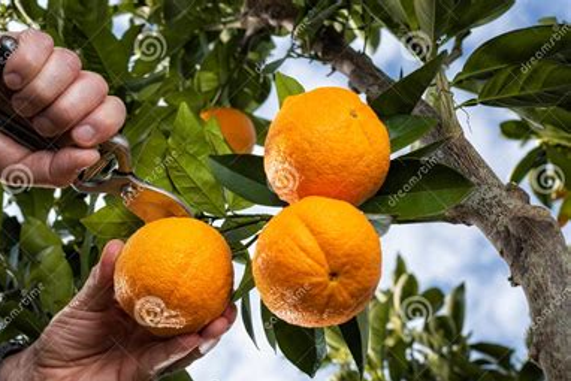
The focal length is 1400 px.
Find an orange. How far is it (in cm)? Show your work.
Pixel: (317, 262)
Opposite edges: (277, 316), (357, 209)
Size in the image = sqrt((357 - 277)^2 + (316 - 209)^2) = 134 px
True size: about 8.1 cm
Distance from the camera = focal length * true size / size in the image = 1400 * 8.1 / 134 = 84.6 cm
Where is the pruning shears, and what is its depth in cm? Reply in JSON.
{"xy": [91, 177], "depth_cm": 99.1}
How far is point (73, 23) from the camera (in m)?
1.27
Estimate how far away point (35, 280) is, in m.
1.26
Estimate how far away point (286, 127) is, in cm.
88.3
